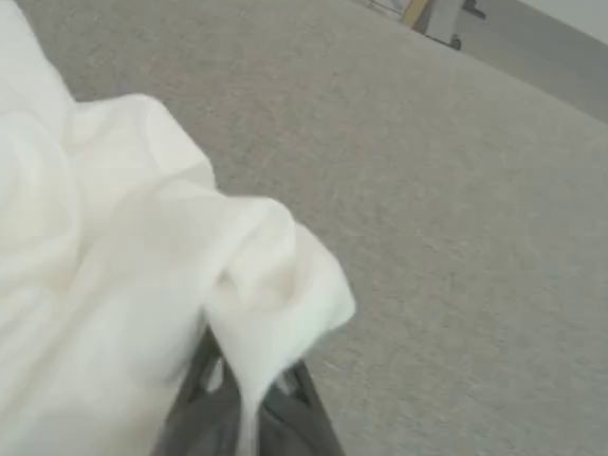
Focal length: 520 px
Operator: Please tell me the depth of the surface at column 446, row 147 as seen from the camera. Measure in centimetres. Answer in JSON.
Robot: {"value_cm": 26.2}
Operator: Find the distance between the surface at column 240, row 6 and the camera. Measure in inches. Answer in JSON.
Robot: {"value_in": 10.5}
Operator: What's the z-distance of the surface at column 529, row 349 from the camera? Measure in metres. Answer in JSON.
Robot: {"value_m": 0.219}
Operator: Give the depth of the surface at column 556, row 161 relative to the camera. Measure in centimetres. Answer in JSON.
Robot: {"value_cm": 28.8}
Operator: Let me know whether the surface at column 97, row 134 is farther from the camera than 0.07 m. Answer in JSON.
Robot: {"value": true}
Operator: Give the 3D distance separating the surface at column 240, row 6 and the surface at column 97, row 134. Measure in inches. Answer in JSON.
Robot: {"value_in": 5.9}
